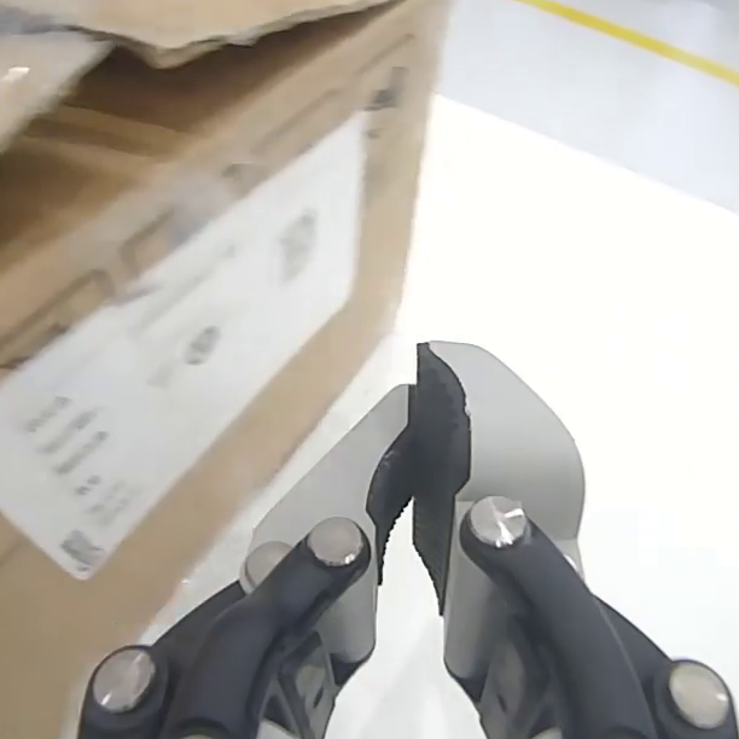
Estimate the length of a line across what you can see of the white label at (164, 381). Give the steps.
True size ≈ 12.8 cm
Opposite edges: (4, 513), (359, 223)
Size in the image = √((359 - 4)² + (513 - 223)²) = 458 px
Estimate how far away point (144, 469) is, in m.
0.153
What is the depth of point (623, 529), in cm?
25.7
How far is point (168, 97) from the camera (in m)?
0.119
